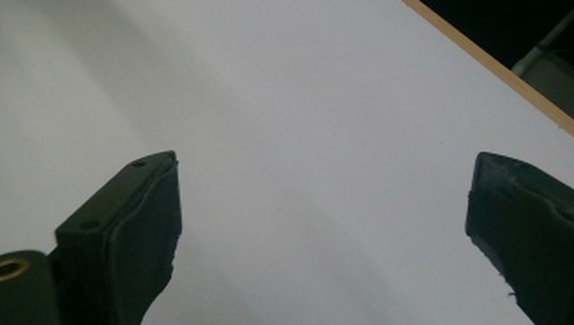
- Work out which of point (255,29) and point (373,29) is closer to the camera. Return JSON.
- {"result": "point (255,29)"}
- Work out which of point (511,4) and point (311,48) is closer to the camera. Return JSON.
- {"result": "point (311,48)"}
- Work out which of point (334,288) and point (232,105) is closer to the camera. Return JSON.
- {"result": "point (334,288)"}
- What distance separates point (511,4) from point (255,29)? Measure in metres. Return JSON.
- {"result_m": 1.541}
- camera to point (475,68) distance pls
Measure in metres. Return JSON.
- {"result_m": 0.379}
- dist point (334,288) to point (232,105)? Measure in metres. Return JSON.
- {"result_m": 0.115}
